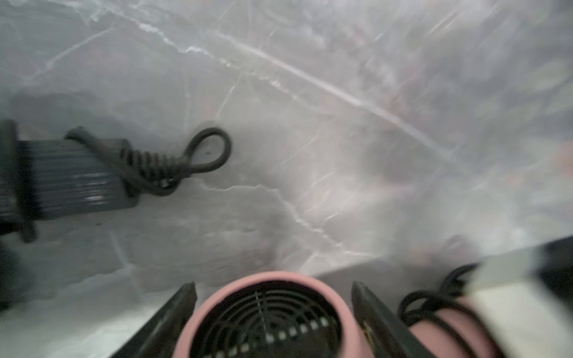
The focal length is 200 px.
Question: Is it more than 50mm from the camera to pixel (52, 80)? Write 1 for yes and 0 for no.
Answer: 1

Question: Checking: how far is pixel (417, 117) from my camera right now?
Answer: Pixel (417, 117) sits about 17.6cm away.

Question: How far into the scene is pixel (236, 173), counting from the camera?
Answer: About 12.9cm.

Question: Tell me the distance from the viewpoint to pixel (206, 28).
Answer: About 13.4cm from the camera.

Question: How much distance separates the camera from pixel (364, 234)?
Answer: I'd estimate 14.9cm.

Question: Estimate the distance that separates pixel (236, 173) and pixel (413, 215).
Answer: approx 14.5cm

